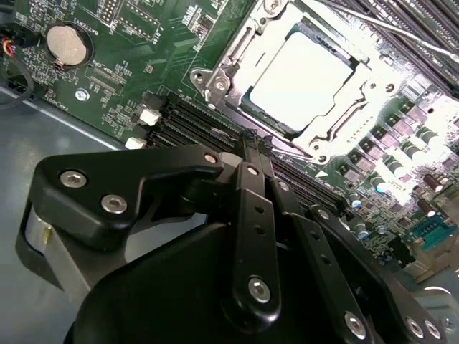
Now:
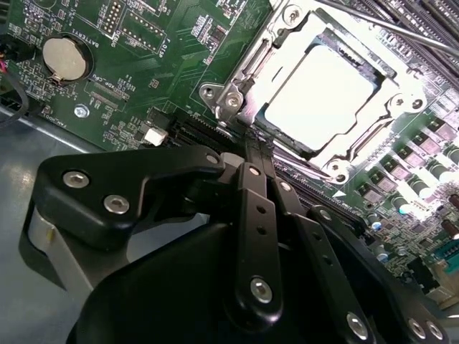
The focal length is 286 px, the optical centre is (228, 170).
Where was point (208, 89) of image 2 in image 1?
[198, 74]
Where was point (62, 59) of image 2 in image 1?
[64, 46]
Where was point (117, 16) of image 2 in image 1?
[115, 6]
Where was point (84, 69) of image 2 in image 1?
[85, 55]
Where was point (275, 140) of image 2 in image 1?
[260, 122]
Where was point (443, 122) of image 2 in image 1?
[413, 105]
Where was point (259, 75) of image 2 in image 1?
[244, 60]
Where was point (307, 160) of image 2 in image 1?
[290, 140]
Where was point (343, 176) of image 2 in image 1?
[324, 157]
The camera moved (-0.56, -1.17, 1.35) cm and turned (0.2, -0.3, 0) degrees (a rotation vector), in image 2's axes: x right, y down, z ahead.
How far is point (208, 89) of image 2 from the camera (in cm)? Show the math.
Match in image 1: (198, 74)
Lens distortion: small
With the camera's turn undone = (198, 74) rotated by (-0.2, 0.3, 0) degrees = (200, 75)
Disparity in y = 75 − 89 = -14 px
Pixels from centre = 75 − 170 = -95 px
Depth = (focal length × move down − pixels from centre × move ahead) / disparity = (286 × (-1.17) − (-95) × 1.35) / (-14) = (-334.62 − (-128.25)) / (-14) = -206.37 / (-14) = 14.7 cm
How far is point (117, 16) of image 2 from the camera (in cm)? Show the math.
Match in image 1: (115, 6)
Lens distortion: small
With the camera's turn undone = (115, 6) rotated by (-0.2, 0.3, 0) degrees = (117, 8)
Disparity in y = 8 − 16 = -8 px, too small to triangulate
Depth by eye ≈ 12.9 cm
